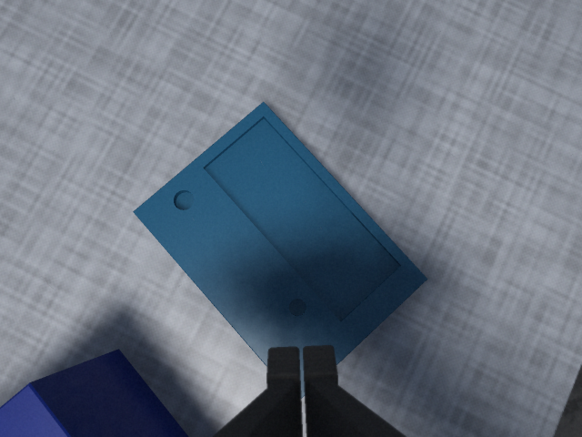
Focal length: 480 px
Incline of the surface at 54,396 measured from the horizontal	90 deg
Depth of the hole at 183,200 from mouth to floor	0.3 inches
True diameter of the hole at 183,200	0.5 inches
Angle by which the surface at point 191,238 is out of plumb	90 deg
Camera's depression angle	82 deg
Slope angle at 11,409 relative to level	0 deg
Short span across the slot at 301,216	2.1 inches
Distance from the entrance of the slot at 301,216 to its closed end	0.2 inches
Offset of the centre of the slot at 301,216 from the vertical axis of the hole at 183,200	3.0 inches
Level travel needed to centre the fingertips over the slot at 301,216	3.0 inches
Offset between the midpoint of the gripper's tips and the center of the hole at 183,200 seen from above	4.4 inches
